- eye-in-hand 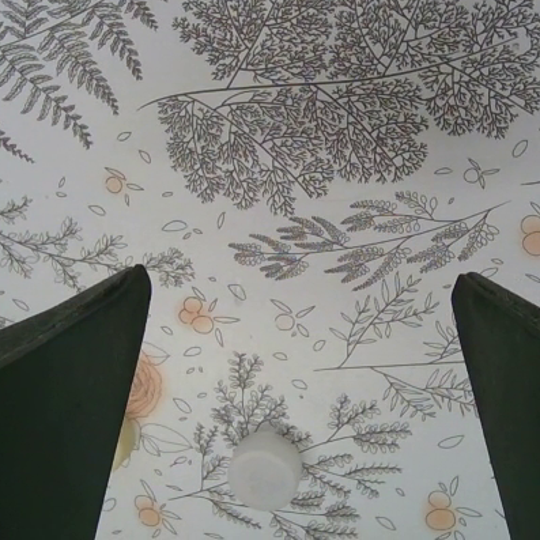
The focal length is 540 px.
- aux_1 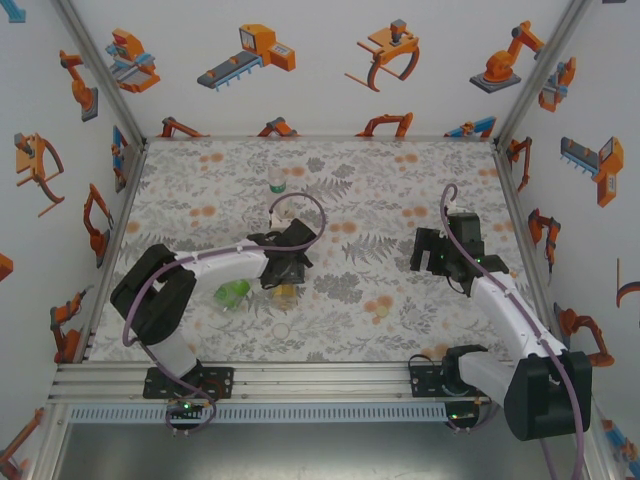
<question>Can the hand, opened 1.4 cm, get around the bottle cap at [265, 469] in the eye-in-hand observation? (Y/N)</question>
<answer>N.</answer>
